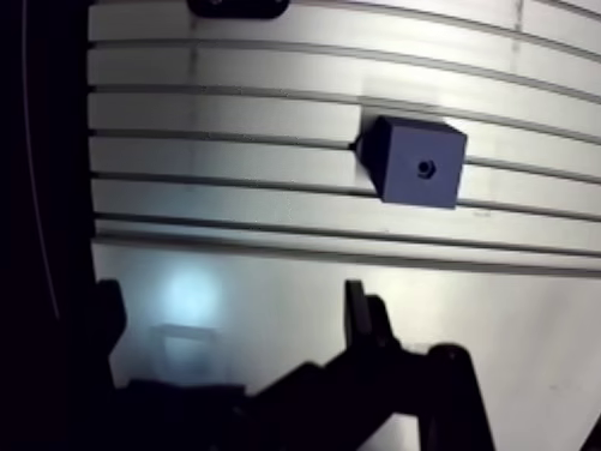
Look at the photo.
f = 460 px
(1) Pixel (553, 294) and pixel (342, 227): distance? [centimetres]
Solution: 29.9 centimeters
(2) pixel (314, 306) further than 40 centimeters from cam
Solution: Yes
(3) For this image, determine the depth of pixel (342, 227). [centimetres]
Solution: 51.6 centimeters
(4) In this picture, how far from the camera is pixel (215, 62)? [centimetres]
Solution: 45.1 centimeters
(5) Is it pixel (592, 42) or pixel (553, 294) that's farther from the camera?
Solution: Pixel (553, 294)
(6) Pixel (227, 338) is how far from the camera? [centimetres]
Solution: 55.8 centimeters
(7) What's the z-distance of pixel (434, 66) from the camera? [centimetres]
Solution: 45.5 centimeters
